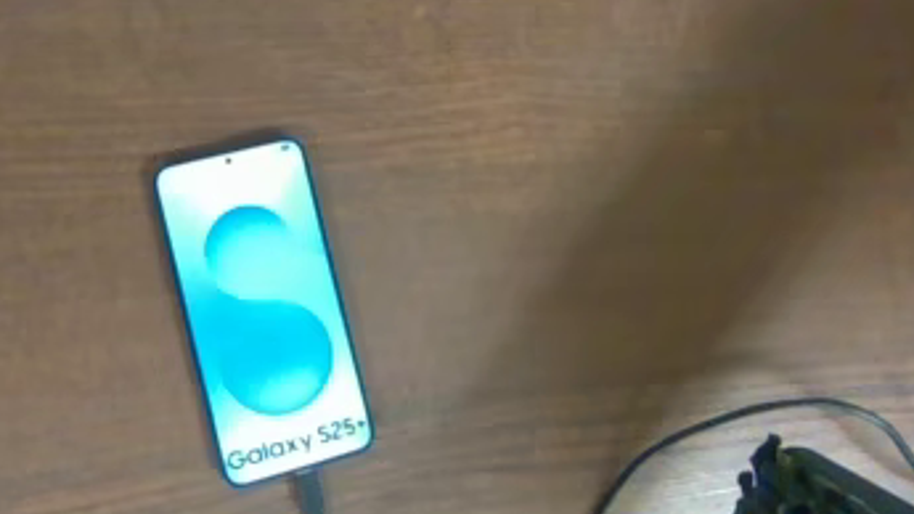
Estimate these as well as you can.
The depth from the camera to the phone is 421 mm.
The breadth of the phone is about 74 mm.
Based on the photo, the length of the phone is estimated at 158 mm.
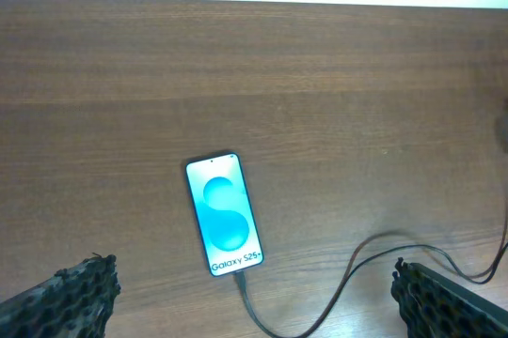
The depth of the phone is 420 mm.
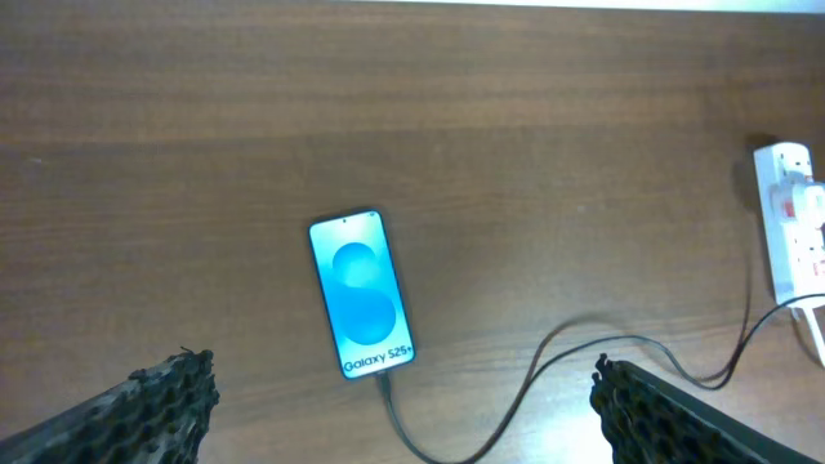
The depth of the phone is 420 mm.
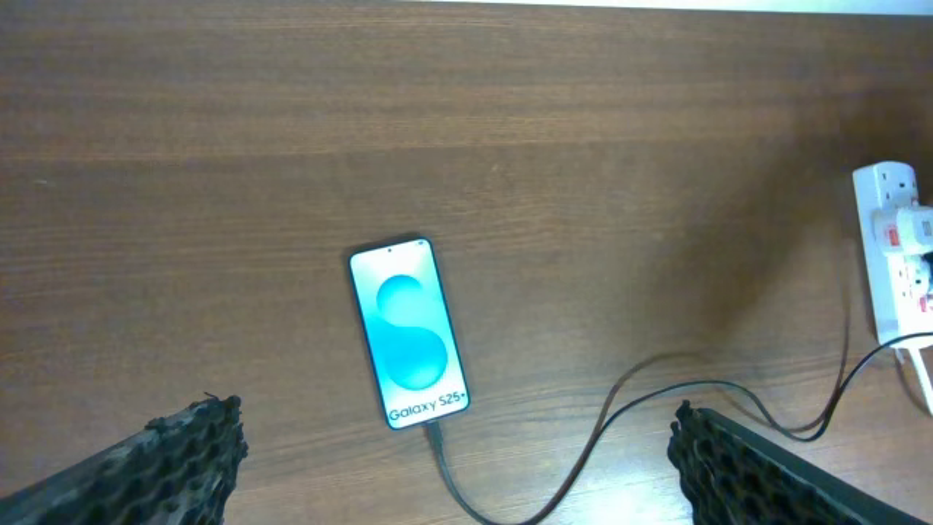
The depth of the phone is 420 mm.
